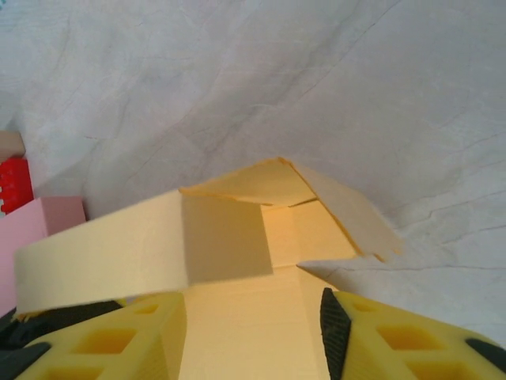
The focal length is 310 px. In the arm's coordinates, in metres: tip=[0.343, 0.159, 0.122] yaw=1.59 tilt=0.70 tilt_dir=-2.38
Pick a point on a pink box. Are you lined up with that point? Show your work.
Pink box: at (44, 217)
Going straight down, the gripper lands at: (344, 253)
Error right in the image: about -0.255 m
Error up in the image: about 0.021 m
Image right, in the arm's axes = (cos(yaw), sin(yaw)) = (cos(1.59), sin(1.59)) = (-0.019, 1.000)
Image up, in the arm's axes = (-sin(yaw), cos(yaw)) = (-1.000, -0.019)
Move = error right * image right + error up * image up = -0.255 * (-0.019, 1.000) + 0.021 * (-1.000, -0.019) = (-0.016, -0.255) m
Target = tip + move = (0.343, 0.159) + (-0.016, -0.255) = (0.327, -0.096) m
Distance to move = sqrt((-0.016)^2 + (-0.255)^2) = 0.256 m
Lined up (within 0.02 m)? 0.256 >= 0.02, so no
